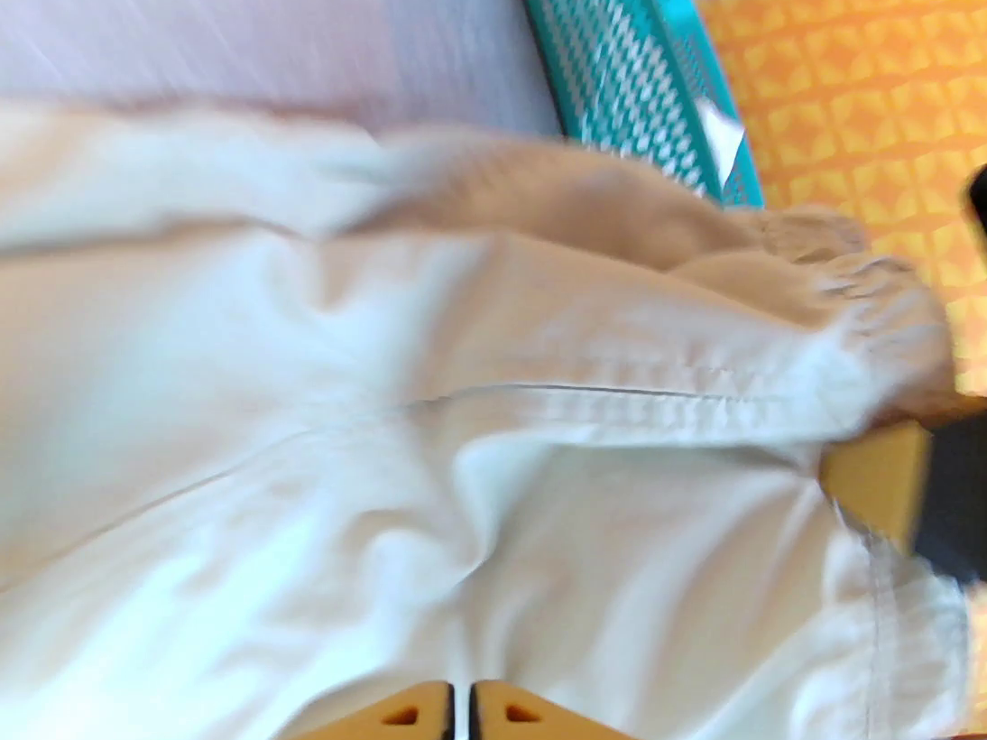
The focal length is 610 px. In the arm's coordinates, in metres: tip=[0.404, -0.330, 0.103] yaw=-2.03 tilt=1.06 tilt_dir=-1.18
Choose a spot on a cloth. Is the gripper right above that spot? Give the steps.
Cloth: at (254, 427)
Going straight down, the gripper lands at: (175, 606)
Offset right in the image ≈ 0.021 m
Offset up in the image ≈ 0.052 m
Image right, in the arm's axes = (cos(yaw), sin(yaw)) = (cos(-2.03), sin(-2.03)) = (-0.443, -0.896)
Image up, in the arm's axes = (-sin(yaw), cos(yaw)) = (0.896, -0.443)
Move = offset right * image right + offset up * image up = 0.021 * (-0.443, -0.896) + 0.052 * (0.896, -0.443) = (0.037, -0.042) m
Goal = tip + move = (0.404, -0.330) + (0.037, -0.042) = (0.441, -0.372) m
Distance to move = sqrt(0.037^2 + (-0.042)^2) = 0.056 m
Lined up (within 0.02 m)? 0.056 >= 0.02, so no
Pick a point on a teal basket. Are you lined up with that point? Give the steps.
Teal basket: at (628, 54)
Going straight down, the gripper lands at: (175, 606)
Offset right in the image ≈ 0.217 m
Offset up in the image ≈ 0.313 m
Image right, in the arm's axes = (cos(yaw), sin(yaw)) = (cos(-2.03), sin(-2.03)) = (-0.443, -0.896)
Image up, in the arm's axes = (-sin(yaw), cos(yaw)) = (0.896, -0.443)
Move = offset right * image right + offset up * image up = 0.217 * (-0.443, -0.896) + 0.313 * (0.896, -0.443) = (0.184, -0.333) m
Goal = tip + move = (0.404, -0.330) + (0.184, -0.333) = (0.588, -0.663) m
Distance to move = sqrt(0.184^2 + (-0.333)^2) = 0.380 m
Lined up (within 0.02 m)? 0.380 >= 0.02, so no
